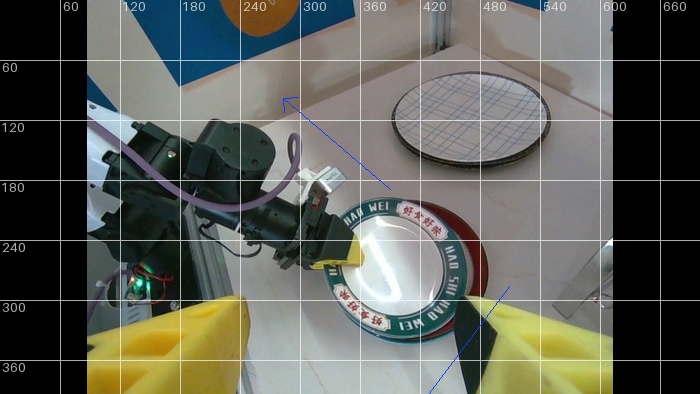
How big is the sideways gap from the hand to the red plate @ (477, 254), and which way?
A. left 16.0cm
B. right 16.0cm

B. right 16.0cm

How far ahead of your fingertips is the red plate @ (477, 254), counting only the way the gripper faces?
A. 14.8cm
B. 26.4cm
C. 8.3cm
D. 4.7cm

B. 26.4cm

